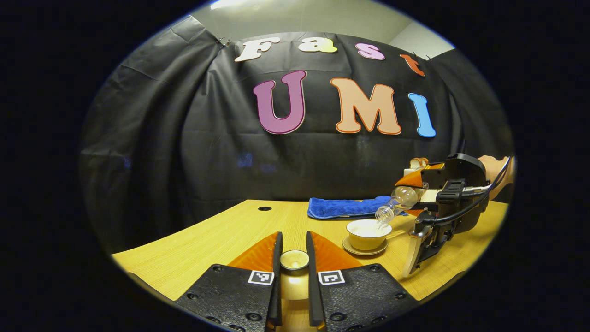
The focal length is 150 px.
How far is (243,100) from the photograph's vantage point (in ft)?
2.122

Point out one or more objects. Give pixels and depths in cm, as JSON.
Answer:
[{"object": "table", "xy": [221, 235], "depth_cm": 29.2}, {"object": "uncovered teacup", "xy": [368, 230], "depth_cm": 23.9}, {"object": "teacup lid", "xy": [293, 260], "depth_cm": 8.6}]

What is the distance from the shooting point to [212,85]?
1.919 feet

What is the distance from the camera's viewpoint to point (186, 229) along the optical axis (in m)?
0.286

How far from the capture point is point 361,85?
1.865ft

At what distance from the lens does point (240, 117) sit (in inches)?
25.71

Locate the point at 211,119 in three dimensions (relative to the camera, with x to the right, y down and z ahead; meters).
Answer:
(-0.402, -0.274, 0.597)

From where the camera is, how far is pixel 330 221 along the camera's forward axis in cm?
41.1

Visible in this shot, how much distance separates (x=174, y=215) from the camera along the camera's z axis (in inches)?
18.71

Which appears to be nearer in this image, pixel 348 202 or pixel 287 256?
pixel 287 256

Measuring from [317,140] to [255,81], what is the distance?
1.599 feet

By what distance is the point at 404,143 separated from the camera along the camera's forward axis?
1.870 feet

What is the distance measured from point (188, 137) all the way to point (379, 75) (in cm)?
103.9

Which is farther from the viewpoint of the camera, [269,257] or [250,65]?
[250,65]

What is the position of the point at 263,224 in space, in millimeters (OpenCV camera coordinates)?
(-88, 181, 395)

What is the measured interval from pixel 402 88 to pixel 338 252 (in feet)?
3.097

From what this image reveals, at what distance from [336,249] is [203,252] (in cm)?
26.1

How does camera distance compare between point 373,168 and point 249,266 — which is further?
point 373,168
